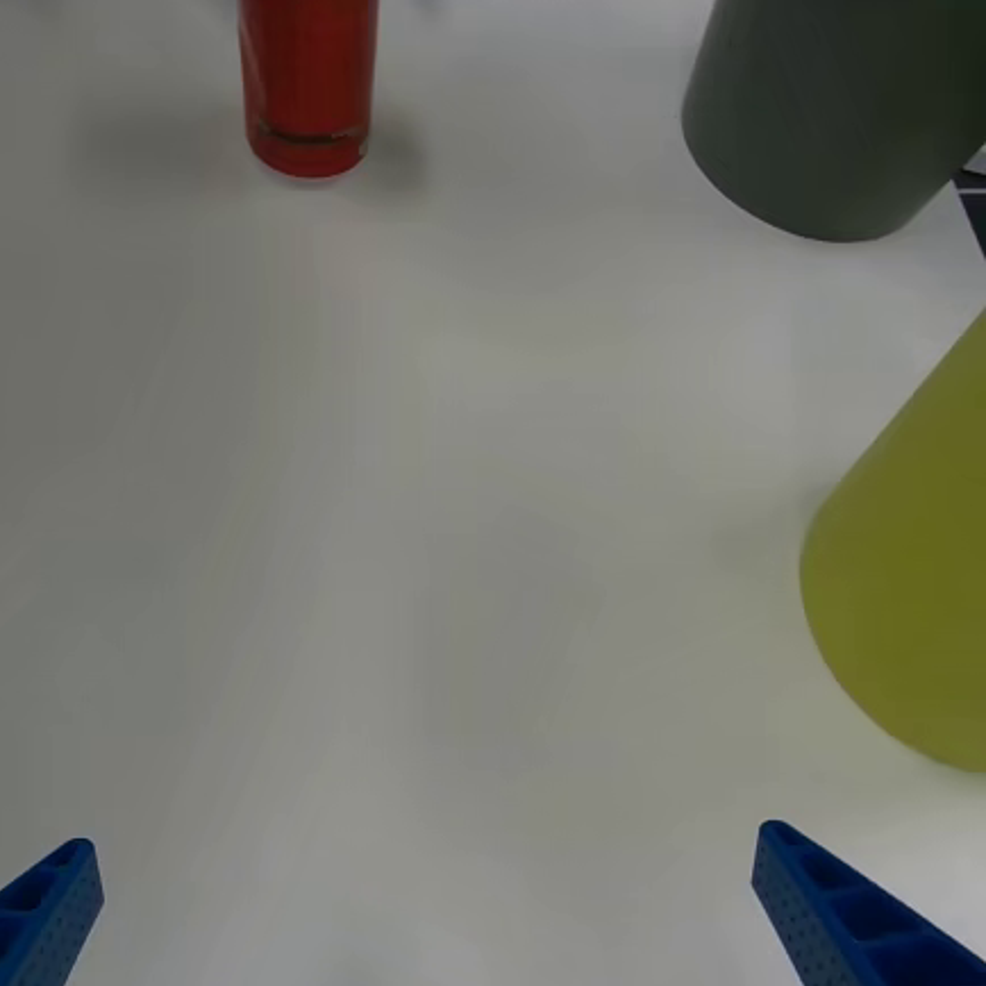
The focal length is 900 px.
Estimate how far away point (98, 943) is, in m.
0.30
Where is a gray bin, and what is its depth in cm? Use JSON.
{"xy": [841, 71], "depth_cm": 42.8}
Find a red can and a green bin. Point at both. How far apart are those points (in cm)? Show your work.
Red can: pixel (307, 23), depth ≈ 37.1 cm
Green bin: pixel (907, 566), depth ≈ 34.5 cm
Offset in the image plane ≈ 32.9 cm
Depth offset = 37.1 − 34.5 = 2.6 cm
Distance = √(offset in the image plane² + depth offset²) = √(32.9² + 2.6²) = 33.0 cm
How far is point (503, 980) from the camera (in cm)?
32.0
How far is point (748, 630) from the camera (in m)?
0.40
